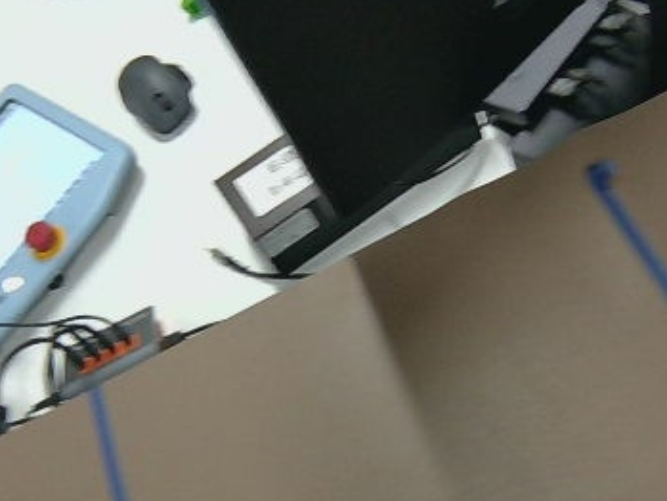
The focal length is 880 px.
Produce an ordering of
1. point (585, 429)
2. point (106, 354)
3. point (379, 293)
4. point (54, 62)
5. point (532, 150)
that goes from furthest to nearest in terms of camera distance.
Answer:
point (54, 62) > point (106, 354) > point (532, 150) > point (379, 293) > point (585, 429)

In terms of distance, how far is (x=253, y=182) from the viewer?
2.641 feet

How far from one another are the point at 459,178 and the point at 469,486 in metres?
0.32

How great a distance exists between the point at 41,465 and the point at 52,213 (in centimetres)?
31.4

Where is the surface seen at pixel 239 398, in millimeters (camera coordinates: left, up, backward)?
(66, -105, -626)

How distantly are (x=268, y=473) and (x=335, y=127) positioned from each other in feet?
0.77

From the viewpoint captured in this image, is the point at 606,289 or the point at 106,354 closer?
the point at 606,289

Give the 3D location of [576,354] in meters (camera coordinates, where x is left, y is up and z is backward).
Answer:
(-0.156, -0.067, -0.558)

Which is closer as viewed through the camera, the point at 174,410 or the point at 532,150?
the point at 174,410

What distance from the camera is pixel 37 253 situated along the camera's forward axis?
0.87 meters

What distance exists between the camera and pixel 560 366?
1.827 feet

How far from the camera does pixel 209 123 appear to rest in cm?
91.4

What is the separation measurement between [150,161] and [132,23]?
20.8cm

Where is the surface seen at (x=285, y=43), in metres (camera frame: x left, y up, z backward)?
(0.027, 0.120, -0.518)

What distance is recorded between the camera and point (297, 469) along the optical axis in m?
0.58

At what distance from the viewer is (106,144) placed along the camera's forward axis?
0.91 meters

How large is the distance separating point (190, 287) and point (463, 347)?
0.32m

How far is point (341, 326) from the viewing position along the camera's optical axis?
62.9 centimetres

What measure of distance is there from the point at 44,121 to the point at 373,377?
541mm

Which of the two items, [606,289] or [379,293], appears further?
[379,293]

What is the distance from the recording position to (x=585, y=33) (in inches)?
28.67

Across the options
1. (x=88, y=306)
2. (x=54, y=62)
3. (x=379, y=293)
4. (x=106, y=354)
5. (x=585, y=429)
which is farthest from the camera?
(x=54, y=62)

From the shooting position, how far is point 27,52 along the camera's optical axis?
1064mm
